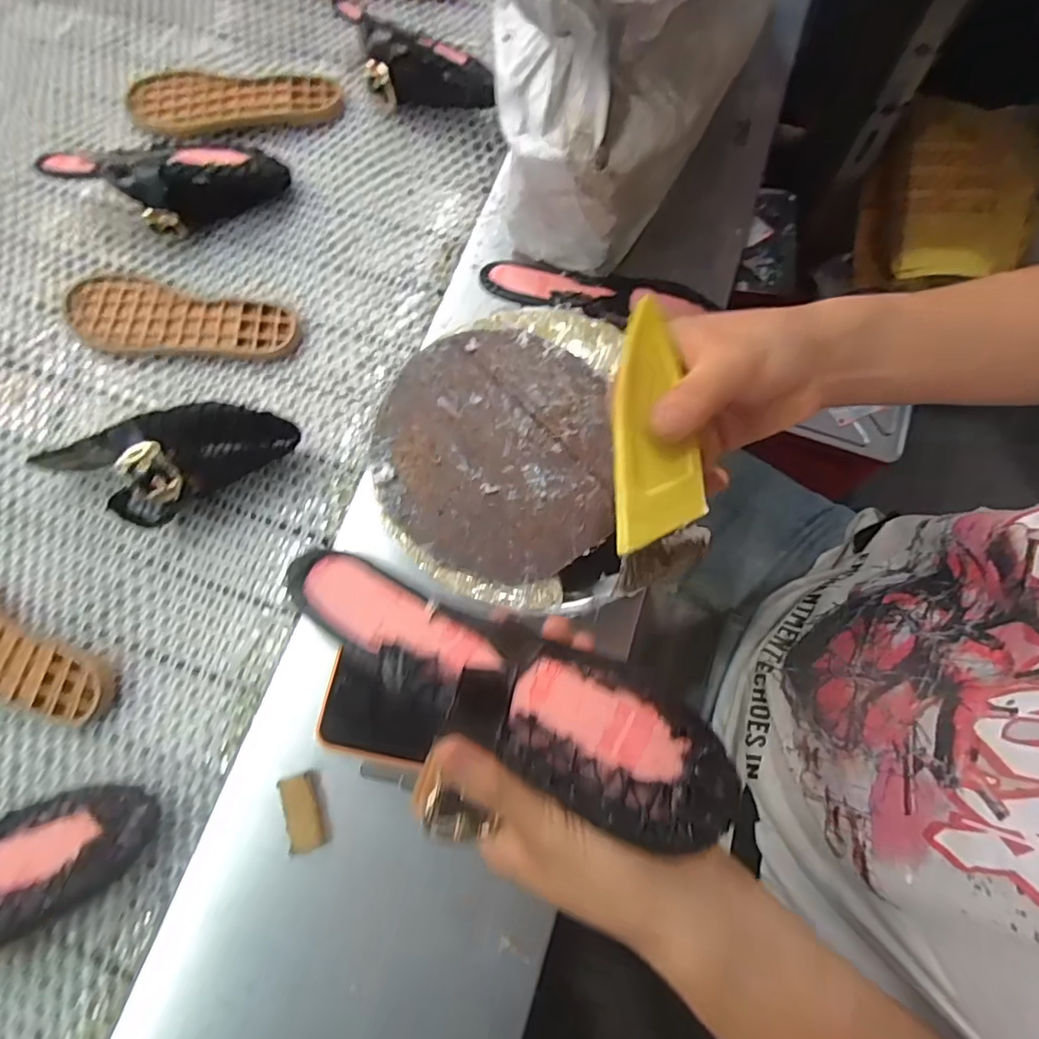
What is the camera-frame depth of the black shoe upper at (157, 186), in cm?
53.7
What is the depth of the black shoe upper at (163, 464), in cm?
45.1
